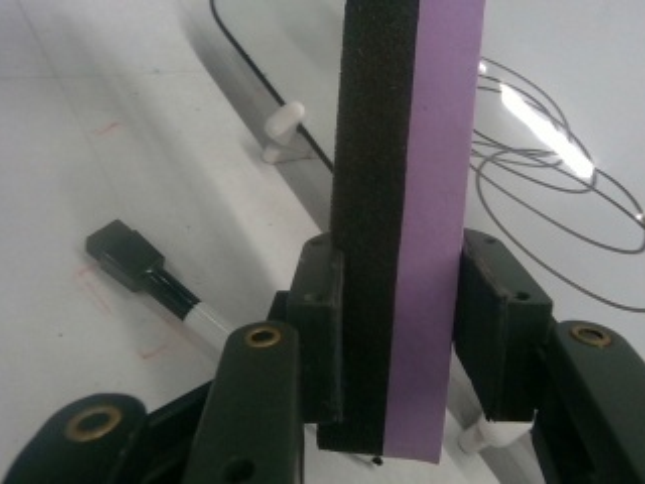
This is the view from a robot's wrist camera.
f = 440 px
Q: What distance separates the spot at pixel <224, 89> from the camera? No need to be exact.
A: About 27cm from the camera.
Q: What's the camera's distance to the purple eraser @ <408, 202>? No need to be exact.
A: Its depth is about 8cm.
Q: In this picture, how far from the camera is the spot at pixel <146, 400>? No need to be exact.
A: Its depth is about 15cm.
